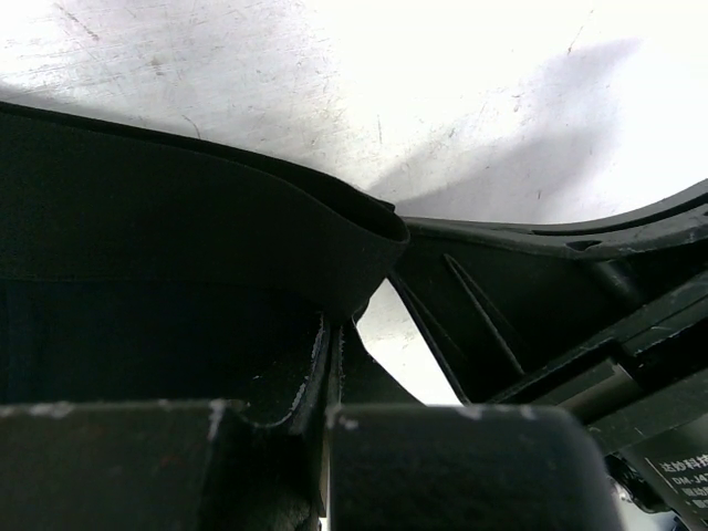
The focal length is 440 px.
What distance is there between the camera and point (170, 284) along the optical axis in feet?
0.496

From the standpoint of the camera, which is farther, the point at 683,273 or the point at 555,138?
the point at 555,138

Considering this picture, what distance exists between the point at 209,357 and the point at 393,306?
9.1cm

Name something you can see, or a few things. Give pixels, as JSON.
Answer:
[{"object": "thick band", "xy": [221, 221]}]

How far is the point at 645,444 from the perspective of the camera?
0.126 meters

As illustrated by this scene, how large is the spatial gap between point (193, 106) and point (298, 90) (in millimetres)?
36

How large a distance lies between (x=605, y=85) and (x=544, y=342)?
154mm

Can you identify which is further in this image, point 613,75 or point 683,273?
point 613,75

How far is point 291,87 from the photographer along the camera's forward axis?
14.9 cm

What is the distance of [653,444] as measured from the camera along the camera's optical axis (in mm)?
125

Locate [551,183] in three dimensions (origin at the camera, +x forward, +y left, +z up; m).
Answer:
(0.229, -0.106, 0.046)

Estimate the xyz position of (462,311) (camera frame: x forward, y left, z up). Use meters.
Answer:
(0.152, -0.039, -0.014)

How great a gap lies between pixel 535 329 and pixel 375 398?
0.084m

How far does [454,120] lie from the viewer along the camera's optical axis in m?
0.185

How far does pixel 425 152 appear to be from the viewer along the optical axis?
185 millimetres

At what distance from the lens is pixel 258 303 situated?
163 mm

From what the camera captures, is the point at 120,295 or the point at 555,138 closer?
the point at 120,295

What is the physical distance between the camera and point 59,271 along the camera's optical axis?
137 mm
